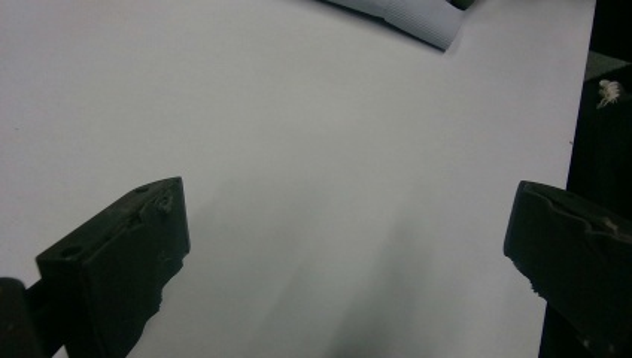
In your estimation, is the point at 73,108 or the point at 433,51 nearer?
the point at 73,108

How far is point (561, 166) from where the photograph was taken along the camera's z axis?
0.19 metres

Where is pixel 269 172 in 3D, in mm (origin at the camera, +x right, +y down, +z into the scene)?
(-26, -4, 176)

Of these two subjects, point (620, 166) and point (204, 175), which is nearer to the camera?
point (204, 175)

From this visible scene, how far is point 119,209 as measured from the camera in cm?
7.4

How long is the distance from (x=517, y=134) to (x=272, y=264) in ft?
0.56

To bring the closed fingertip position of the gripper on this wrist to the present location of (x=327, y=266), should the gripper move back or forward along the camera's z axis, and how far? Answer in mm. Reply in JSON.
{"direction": "forward", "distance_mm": 35}

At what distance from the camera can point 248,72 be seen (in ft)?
0.72

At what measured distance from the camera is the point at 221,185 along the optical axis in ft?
0.56

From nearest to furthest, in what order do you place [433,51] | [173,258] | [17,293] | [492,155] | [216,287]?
1. [17,293]
2. [173,258]
3. [216,287]
4. [492,155]
5. [433,51]

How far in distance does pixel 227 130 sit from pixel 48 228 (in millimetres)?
98

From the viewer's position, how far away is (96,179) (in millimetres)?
166

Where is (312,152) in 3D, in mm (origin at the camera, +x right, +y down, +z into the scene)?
(-2, -15, 184)

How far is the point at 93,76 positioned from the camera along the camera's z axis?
0.683 ft

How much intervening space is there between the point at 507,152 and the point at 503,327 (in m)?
0.10

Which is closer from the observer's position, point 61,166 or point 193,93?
point 61,166

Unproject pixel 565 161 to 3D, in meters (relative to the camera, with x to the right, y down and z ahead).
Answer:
(0.149, -0.010, 0.192)

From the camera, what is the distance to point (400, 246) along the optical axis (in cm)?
15.6

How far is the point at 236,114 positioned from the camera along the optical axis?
0.647 ft

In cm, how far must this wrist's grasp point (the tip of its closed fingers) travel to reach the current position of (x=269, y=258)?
5.6

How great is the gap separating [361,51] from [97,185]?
0.19 metres

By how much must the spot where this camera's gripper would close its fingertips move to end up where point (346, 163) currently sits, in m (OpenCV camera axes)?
(0.007, -0.016, 0.068)

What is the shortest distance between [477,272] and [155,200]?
0.464 ft

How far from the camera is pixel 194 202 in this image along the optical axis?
16.3cm

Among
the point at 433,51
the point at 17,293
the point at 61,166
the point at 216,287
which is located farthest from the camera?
the point at 433,51

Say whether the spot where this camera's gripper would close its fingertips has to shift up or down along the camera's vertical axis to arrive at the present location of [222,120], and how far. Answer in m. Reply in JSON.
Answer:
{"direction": "up", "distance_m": 0.043}

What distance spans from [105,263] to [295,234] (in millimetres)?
101
